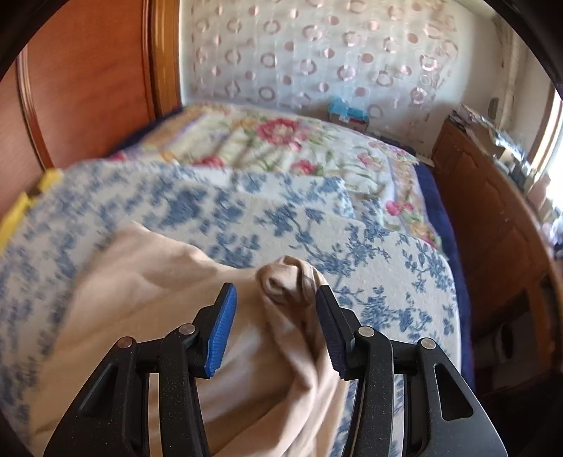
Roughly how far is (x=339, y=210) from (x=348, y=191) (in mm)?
296

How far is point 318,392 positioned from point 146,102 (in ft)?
4.35

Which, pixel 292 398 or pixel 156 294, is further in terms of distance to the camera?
pixel 156 294

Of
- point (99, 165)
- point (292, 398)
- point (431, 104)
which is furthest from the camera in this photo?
point (431, 104)

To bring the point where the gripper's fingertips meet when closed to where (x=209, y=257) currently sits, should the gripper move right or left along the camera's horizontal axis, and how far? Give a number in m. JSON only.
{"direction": "left", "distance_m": 0.061}

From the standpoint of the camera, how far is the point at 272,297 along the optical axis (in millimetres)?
128

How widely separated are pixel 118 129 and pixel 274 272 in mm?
1129

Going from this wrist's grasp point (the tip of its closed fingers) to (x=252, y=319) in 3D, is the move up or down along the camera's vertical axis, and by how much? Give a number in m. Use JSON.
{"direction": "down", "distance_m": 0.019}

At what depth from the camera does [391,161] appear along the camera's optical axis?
0.91m

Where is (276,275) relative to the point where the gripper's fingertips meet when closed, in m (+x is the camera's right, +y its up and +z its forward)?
(0.000, 0.012, -0.005)

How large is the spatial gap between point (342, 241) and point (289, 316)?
11.6 cm

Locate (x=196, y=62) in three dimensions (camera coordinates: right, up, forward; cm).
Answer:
(-71.5, 156.2, 142.7)

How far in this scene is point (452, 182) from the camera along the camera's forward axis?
116.6 cm

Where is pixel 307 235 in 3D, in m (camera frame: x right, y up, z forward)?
(0.032, -0.002, 0.217)

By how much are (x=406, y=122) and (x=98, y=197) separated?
196.5 centimetres

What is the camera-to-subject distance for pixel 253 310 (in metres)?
0.14

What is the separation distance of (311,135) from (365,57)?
1.04m

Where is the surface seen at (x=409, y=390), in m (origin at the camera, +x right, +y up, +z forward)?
(0.050, -0.059, 0.053)

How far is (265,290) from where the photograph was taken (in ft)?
0.42

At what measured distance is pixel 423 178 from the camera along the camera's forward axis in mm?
867

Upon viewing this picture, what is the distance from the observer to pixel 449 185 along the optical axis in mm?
1207

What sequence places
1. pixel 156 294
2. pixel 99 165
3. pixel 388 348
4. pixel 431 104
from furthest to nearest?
pixel 431 104 > pixel 99 165 > pixel 156 294 > pixel 388 348

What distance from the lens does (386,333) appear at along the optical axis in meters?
0.15

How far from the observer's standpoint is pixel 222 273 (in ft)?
0.53

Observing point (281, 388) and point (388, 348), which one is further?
point (281, 388)

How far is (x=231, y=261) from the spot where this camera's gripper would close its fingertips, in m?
0.07
